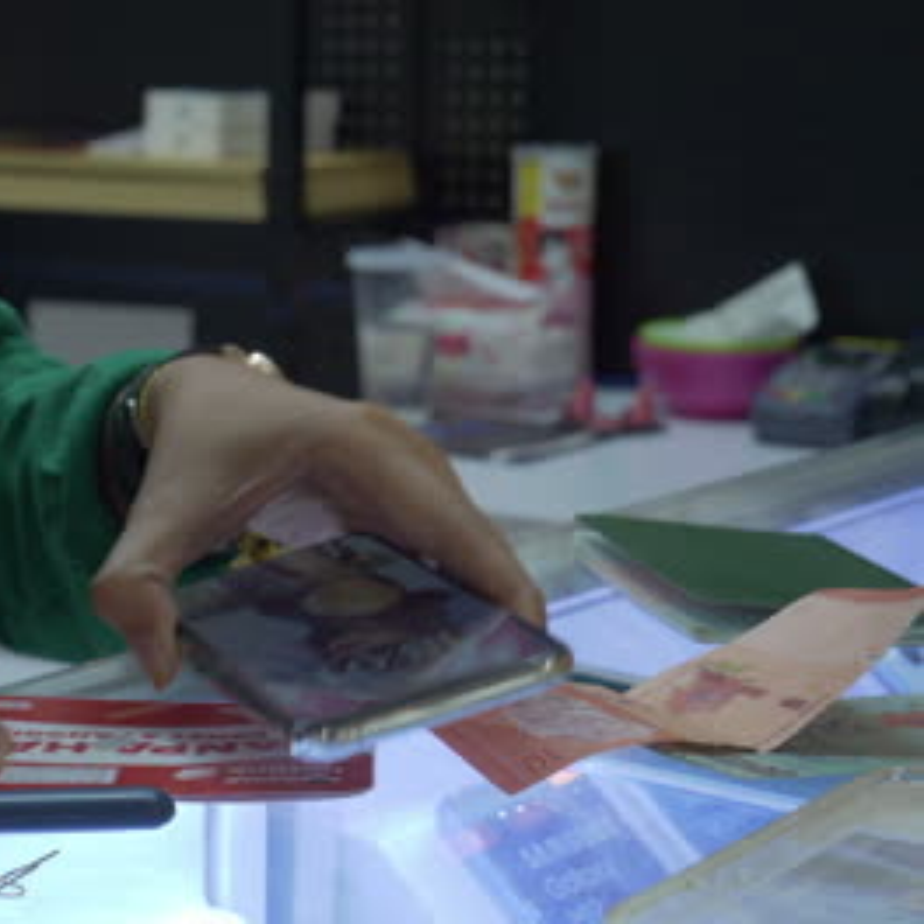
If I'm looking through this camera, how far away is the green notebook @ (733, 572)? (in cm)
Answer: 107.0 cm
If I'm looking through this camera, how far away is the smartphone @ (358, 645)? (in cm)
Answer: 91.9 cm
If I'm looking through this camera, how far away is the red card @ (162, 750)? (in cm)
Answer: 91.1 cm
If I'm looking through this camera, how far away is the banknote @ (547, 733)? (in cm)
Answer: 91.8 cm
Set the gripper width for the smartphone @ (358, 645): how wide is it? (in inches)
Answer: 2.6 in
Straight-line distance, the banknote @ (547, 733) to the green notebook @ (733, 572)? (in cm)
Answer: 18.1 cm
